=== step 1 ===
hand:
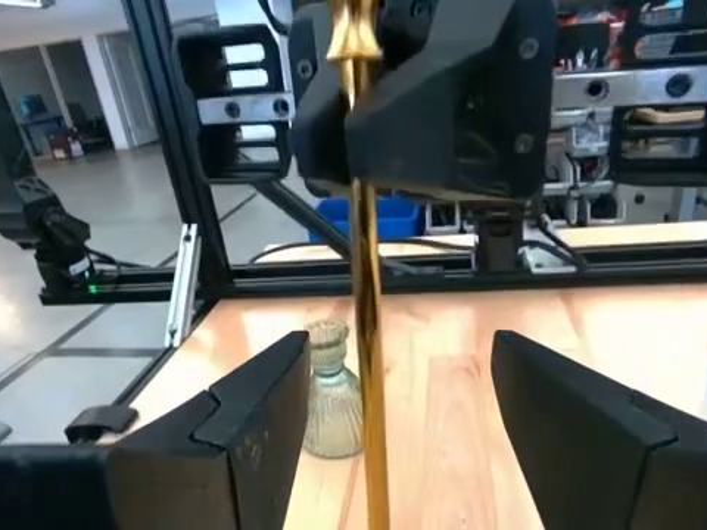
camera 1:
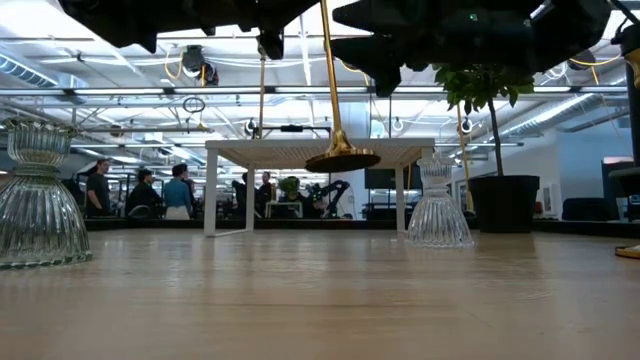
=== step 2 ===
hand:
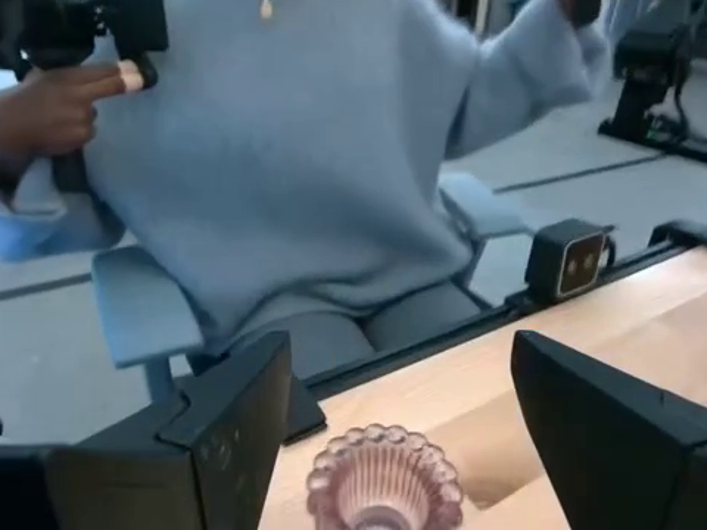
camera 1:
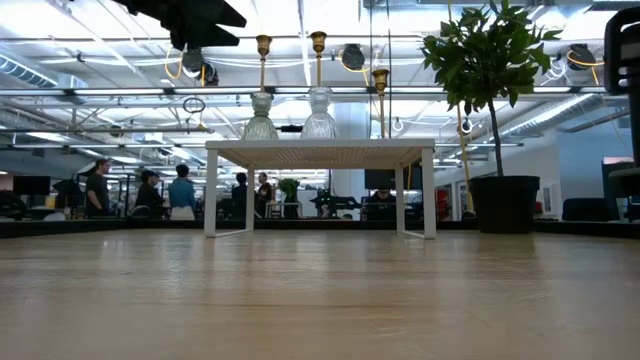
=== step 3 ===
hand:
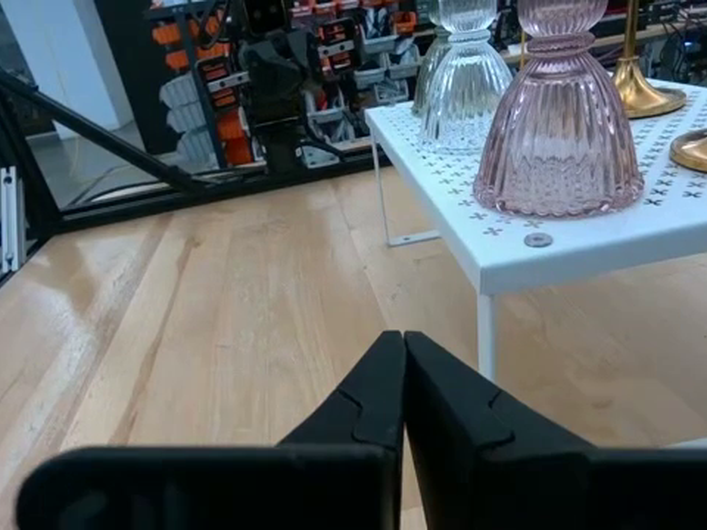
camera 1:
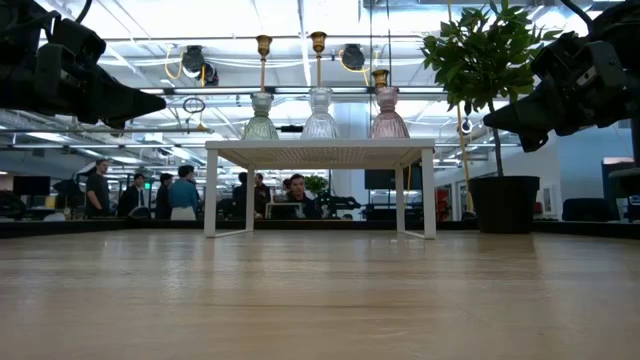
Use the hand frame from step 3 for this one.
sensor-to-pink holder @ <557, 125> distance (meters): 0.177
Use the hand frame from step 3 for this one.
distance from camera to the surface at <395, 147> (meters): 0.313
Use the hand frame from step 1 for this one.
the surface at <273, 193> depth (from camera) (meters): 0.551
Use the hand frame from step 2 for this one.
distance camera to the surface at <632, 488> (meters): 0.066
